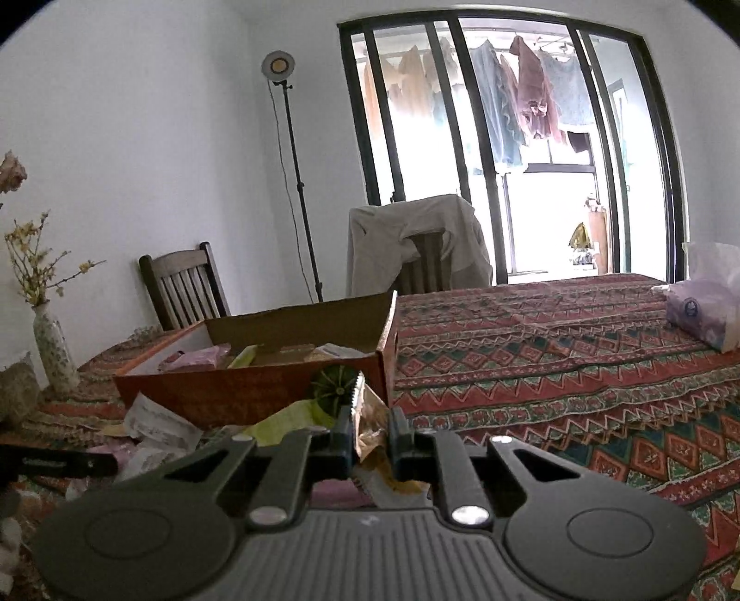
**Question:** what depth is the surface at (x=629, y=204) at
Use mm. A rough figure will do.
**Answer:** 1769 millimeters.

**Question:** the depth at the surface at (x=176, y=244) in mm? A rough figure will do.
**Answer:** 1091 millimeters.

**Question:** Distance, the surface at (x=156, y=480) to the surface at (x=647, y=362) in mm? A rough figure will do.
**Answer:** 424 millimeters.

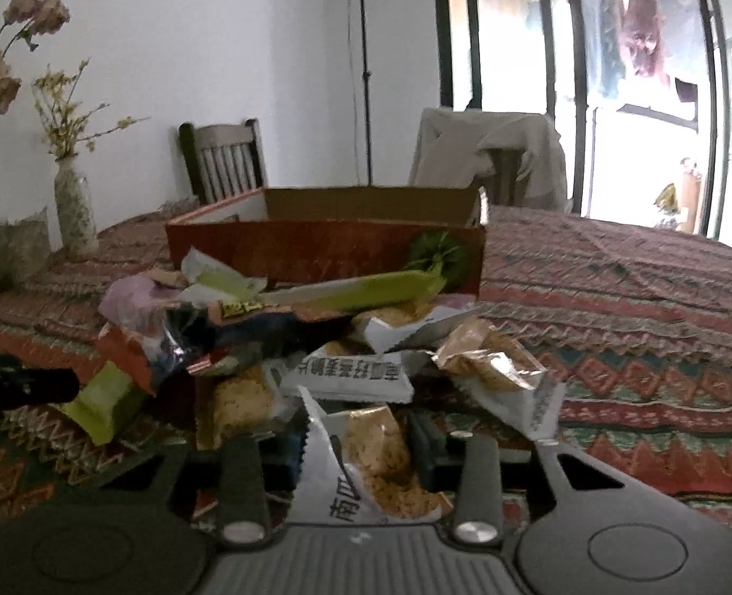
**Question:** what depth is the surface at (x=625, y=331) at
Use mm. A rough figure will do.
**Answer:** 280 millimeters.

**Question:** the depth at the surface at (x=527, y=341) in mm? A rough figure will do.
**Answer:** 276 millimeters.

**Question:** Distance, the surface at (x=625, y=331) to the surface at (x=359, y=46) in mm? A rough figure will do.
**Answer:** 1846 millimeters.

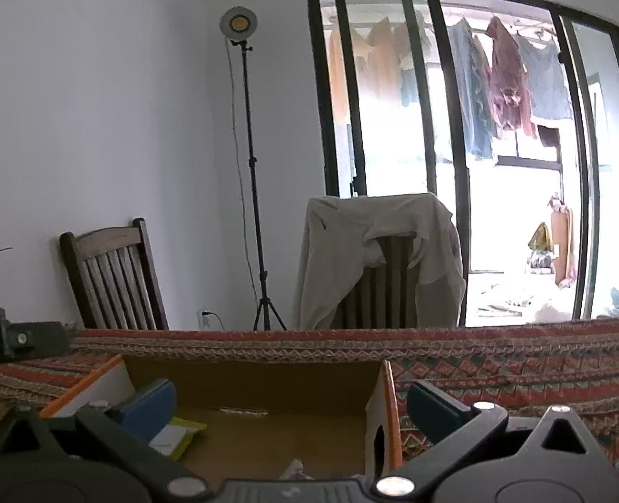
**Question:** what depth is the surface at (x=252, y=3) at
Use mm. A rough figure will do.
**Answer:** 1753 millimeters.

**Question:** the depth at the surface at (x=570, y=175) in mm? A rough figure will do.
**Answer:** 2971 millimeters.

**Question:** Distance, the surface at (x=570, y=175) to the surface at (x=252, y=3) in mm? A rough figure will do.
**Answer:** 3372 millimeters.

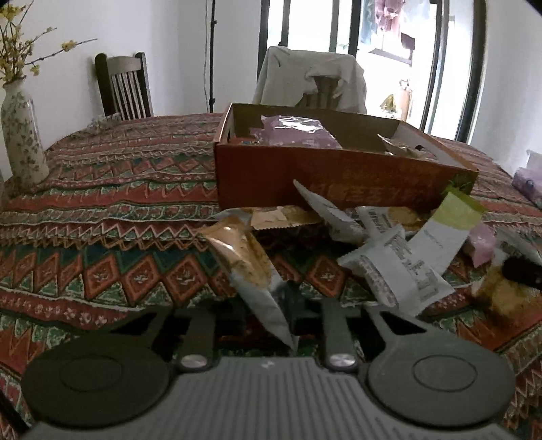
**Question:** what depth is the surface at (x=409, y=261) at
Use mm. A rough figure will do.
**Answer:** 158 millimeters.

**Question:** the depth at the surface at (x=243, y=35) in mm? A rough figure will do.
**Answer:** 1458 millimeters.

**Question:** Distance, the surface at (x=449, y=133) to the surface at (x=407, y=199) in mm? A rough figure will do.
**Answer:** 2879 millimeters.

